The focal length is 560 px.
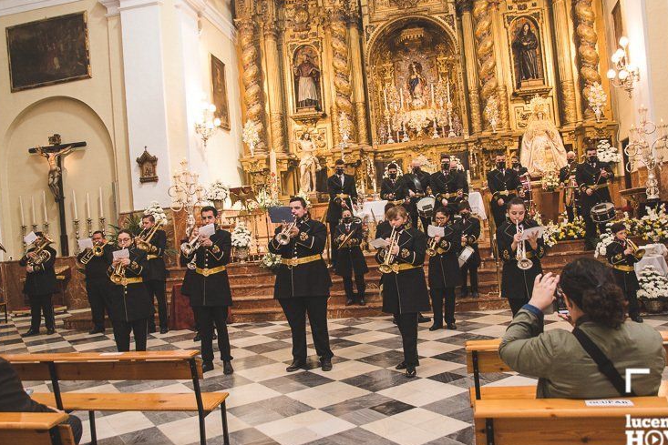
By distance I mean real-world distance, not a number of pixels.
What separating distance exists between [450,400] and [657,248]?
574 cm

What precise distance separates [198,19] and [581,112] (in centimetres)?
1067

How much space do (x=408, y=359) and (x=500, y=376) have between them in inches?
35.8

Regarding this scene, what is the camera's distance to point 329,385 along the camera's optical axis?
557 centimetres

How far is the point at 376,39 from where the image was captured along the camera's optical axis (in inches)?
666

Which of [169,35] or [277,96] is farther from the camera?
[277,96]

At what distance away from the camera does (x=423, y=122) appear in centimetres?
1669

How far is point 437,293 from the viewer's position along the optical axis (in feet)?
26.1

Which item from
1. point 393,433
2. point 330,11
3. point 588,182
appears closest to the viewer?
point 393,433

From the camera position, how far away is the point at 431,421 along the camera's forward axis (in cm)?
433

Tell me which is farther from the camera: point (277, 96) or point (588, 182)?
point (277, 96)

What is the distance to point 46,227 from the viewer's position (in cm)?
1390

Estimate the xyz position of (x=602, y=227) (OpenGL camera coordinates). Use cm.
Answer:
(476, -8, -981)

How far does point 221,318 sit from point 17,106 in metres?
10.9

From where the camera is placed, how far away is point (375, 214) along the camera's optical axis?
490 inches

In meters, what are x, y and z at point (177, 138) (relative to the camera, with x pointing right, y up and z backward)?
(-3.72, 1.99, -13.33)

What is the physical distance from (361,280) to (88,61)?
9149mm

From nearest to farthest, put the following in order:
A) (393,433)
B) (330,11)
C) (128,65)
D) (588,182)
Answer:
(393,433)
(588,182)
(128,65)
(330,11)

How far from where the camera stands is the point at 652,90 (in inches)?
439

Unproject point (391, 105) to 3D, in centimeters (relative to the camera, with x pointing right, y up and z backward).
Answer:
(177, 363, -1721)

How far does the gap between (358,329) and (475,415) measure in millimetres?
6261

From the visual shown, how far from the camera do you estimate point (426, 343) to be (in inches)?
278

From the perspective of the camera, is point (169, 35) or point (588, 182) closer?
point (588, 182)
